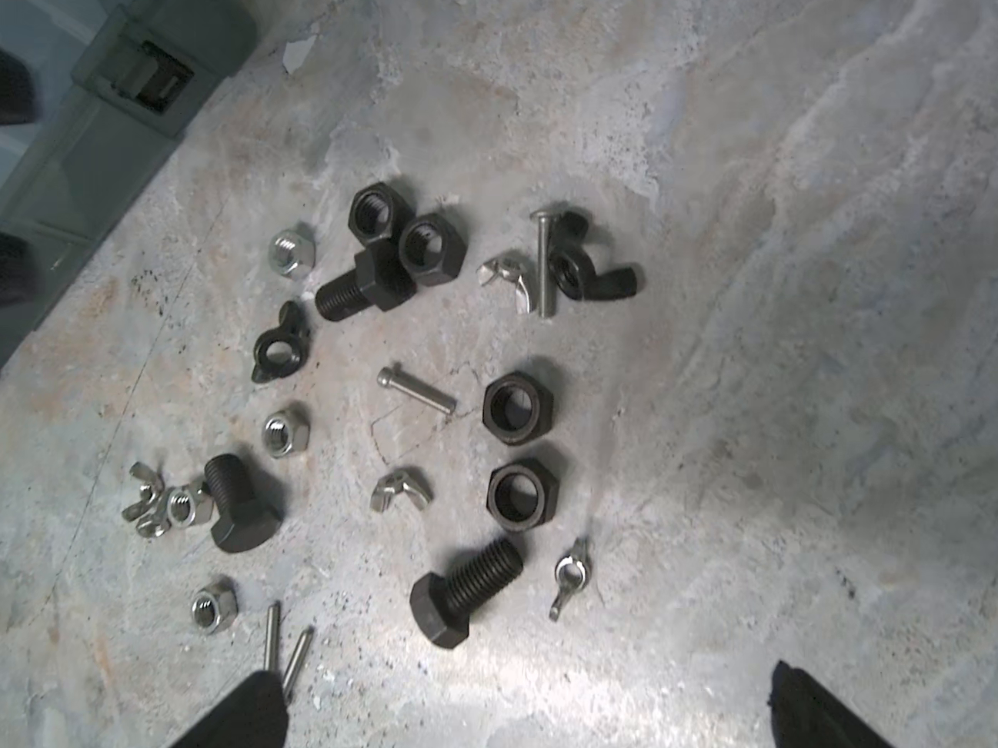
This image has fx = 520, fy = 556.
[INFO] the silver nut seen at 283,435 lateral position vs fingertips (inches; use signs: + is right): -4
